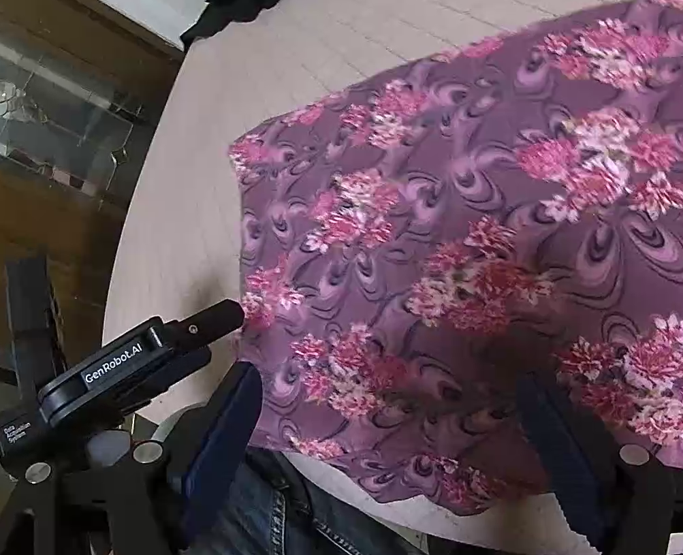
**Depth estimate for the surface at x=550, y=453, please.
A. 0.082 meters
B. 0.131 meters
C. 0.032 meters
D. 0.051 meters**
A

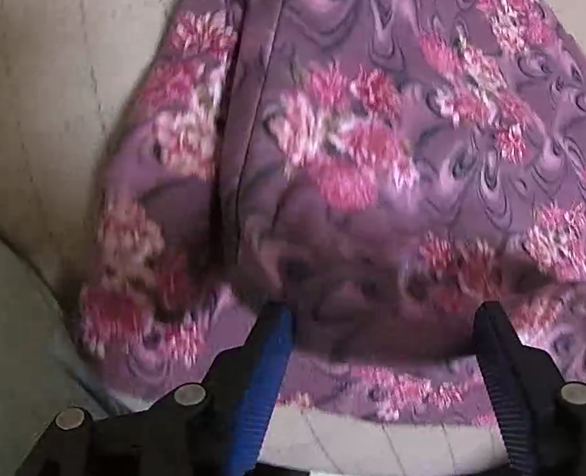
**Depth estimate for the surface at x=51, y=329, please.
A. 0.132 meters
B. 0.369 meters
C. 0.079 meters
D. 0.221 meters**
A

